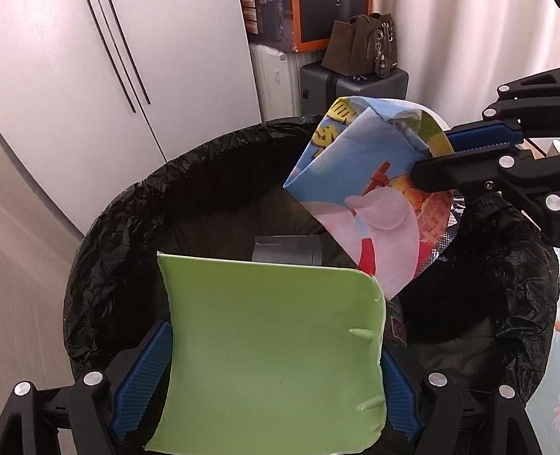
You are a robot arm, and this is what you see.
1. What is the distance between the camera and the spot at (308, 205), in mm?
135 millimeters.
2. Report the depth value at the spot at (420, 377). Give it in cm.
7.2 centimeters.
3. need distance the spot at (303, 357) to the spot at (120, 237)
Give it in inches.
4.8 inches.
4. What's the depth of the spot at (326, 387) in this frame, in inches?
3.5 inches.
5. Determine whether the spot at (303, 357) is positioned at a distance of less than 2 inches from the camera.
No.
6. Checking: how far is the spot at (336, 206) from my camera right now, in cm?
13.4 centimeters.
